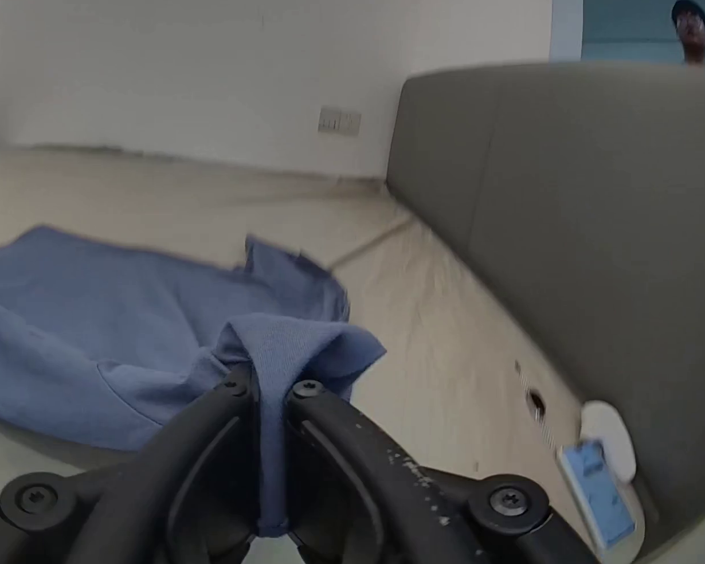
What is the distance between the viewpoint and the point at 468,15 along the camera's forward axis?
3.526ft

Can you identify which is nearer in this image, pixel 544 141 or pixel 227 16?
pixel 544 141

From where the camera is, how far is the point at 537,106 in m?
0.512

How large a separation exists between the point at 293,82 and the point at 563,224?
1.155 m

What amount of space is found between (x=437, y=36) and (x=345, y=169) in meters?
0.744

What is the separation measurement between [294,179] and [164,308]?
914mm

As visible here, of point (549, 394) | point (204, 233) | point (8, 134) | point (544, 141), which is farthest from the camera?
point (8, 134)

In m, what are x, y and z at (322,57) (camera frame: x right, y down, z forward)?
(-0.088, -0.917, 1.120)

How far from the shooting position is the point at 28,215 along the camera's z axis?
48.7cm

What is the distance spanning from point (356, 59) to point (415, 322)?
1158mm

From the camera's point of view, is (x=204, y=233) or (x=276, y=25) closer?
(x=204, y=233)

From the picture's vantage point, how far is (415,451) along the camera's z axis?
12.91 inches

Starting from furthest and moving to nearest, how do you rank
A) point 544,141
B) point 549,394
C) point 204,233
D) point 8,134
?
point 8,134 → point 204,233 → point 544,141 → point 549,394

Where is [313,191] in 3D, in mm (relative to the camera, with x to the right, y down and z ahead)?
(-133, -321, 1117)

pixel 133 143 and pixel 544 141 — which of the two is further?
pixel 133 143

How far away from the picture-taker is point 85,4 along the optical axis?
70.5cm

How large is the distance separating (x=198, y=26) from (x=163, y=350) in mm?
1325

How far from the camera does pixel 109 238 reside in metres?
0.524

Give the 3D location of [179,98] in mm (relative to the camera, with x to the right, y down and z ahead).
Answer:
(-708, -765, 1075)

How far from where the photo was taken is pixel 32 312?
29.9 cm

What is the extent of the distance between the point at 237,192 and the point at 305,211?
0.236m

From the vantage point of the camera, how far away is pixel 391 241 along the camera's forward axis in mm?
836

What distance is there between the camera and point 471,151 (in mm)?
747
